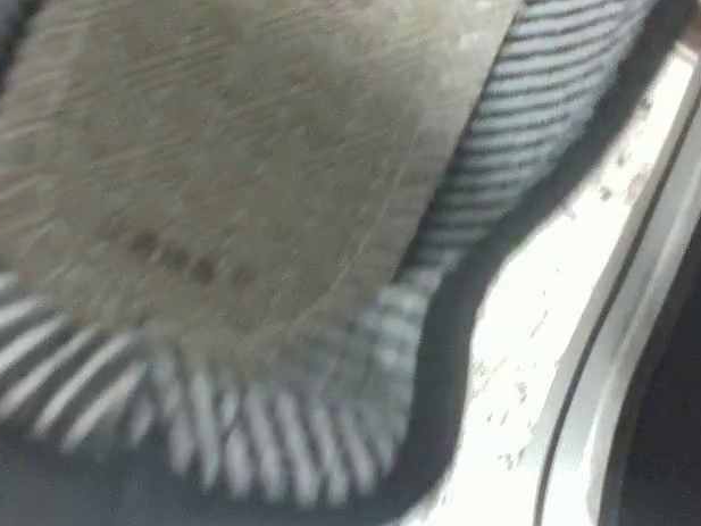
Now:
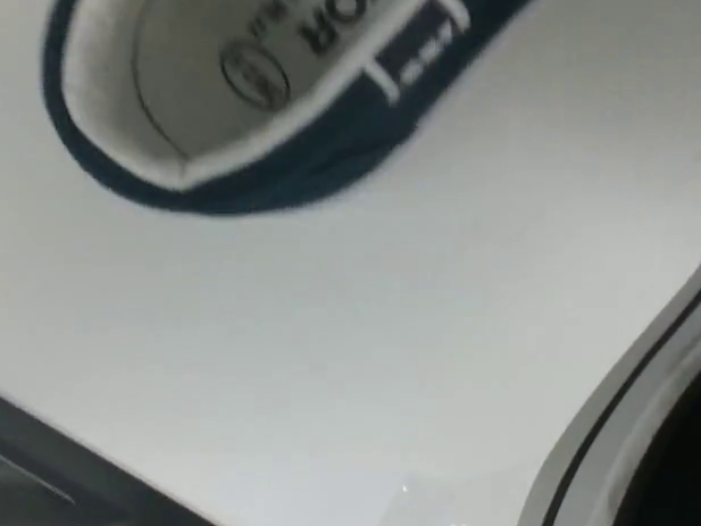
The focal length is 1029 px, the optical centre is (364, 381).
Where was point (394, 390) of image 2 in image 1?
out of view
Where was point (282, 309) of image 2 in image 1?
out of view
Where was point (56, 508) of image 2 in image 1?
out of view
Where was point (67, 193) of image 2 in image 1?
out of view
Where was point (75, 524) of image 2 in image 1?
out of view
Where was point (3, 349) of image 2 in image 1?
out of view
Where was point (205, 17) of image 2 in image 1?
out of view
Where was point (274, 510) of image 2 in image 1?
out of view
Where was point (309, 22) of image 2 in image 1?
out of view
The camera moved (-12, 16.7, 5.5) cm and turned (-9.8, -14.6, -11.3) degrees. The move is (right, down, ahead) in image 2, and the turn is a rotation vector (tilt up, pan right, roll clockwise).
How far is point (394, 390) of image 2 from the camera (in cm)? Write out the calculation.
Same point in image 1: out of view, so can't triangulate
Depth by eye ≈ 26.9 cm
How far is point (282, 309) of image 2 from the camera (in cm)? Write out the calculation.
Same point in image 1: out of view, so can't triangulate
Depth by eye ≈ 26.5 cm
